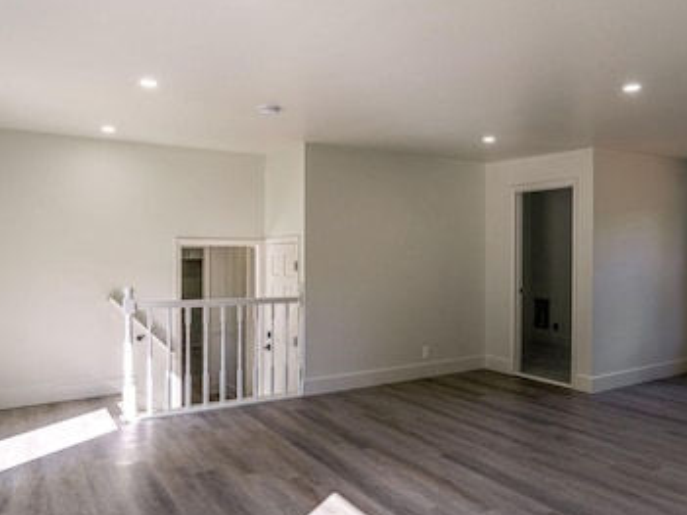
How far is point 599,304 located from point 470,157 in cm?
222

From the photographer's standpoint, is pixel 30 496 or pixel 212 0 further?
pixel 30 496

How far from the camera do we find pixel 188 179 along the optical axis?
21.7 ft

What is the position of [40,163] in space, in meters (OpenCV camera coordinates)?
(-2.83, -0.90, 5.99)

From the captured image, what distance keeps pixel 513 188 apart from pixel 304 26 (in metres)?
4.36

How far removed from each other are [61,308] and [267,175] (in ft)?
8.16

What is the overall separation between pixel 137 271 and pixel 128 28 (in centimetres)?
367

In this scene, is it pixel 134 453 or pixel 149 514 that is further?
pixel 134 453

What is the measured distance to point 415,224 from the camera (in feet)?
21.4

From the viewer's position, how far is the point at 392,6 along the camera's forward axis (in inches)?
103

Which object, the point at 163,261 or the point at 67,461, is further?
the point at 163,261

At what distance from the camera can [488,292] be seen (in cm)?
701

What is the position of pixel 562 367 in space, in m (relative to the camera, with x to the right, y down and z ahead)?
(2.83, 1.41, 7.14)

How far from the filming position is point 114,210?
627cm

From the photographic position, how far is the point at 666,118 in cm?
443

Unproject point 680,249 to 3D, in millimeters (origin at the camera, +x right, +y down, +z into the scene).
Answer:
(4017, -95, 6428)

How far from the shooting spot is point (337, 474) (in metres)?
3.84

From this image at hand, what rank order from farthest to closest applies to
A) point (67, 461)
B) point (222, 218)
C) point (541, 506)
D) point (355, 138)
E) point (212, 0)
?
point (222, 218)
point (355, 138)
point (67, 461)
point (541, 506)
point (212, 0)

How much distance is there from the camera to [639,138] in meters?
5.24

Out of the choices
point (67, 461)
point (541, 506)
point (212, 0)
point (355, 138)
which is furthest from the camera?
point (355, 138)

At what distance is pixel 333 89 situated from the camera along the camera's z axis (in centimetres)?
399

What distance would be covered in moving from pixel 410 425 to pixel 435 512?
5.30 ft

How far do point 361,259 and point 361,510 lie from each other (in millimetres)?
3231
